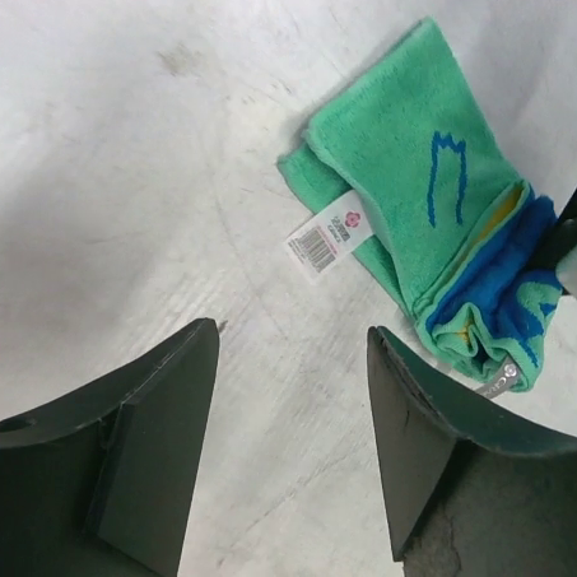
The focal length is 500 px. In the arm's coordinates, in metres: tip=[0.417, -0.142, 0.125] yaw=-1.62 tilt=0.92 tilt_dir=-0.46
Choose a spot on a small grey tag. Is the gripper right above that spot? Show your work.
Small grey tag: at (508, 372)
Where the gripper would land: (197, 297)
Offset right in the picture ≈ 0.163 m
Offset up in the picture ≈ -0.045 m
Picture right, in the arm's axes = (cos(yaw), sin(yaw)) = (cos(-1.62), sin(-1.62)) = (-0.049, -0.999)
Picture up, in the arm's axes = (-sin(yaw), cos(yaw)) = (0.999, -0.049)
Move = offset right · picture right + offset up · picture up = 0.163 · (-0.049, -0.999) + (-0.045) · (0.999, -0.049) = (-0.053, -0.161) m
New position = tip + move = (0.417, -0.142) + (-0.053, -0.161) = (0.364, -0.303) m
Length of the move = √((-0.053)² + (-0.161)²) = 0.169 m
Lined up (within 0.02 m)? 0.169 ≥ 0.02, so no
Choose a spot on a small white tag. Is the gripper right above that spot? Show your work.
Small white tag: at (339, 227)
Where the gripper would land: (197, 297)
Offset right in the picture ≈ 0.081 m
Offset up in the picture ≈ 0.035 m
Picture right, in the arm's axes = (cos(yaw), sin(yaw)) = (cos(-1.62), sin(-1.62)) = (-0.049, -0.999)
Picture up, in the arm's axes = (-sin(yaw), cos(yaw)) = (0.999, -0.049)
Move = offset right · picture right + offset up · picture up = 0.081 · (-0.049, -0.999) + 0.035 · (0.999, -0.049) = (0.031, -0.083) m
New position = tip + move = (0.417, -0.142) + (0.031, -0.083) = (0.448, -0.225) m
Length of the move = √(0.031² + (-0.083)²) = 0.089 m
Lined up (within 0.02 m)? 0.089 ≥ 0.02, so no
